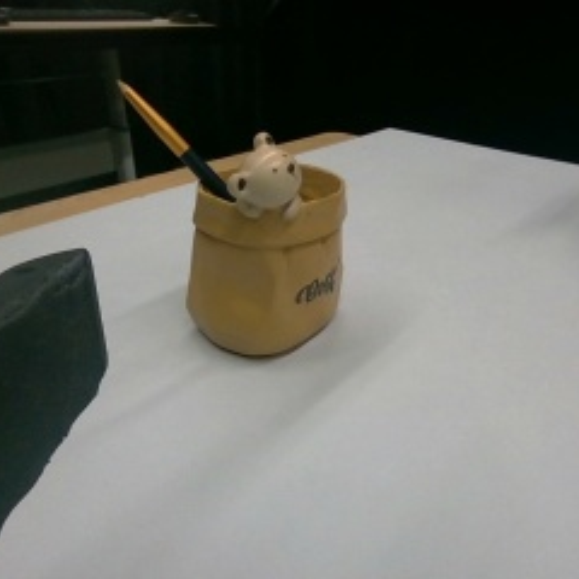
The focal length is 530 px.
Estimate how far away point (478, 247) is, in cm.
39.5
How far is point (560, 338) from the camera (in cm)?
28.8
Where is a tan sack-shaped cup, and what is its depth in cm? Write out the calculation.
Position in the image: (264, 276)
Opposite edges: (192, 254), (341, 264)
Size in the image = √((341 - 192)² + (264 - 254)²) = 149 px
True size ≈ 7.4 cm
Depth = focal length · true size / size in the image = 530 · 7.4 / 149 = 26.3 cm
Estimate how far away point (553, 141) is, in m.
1.006
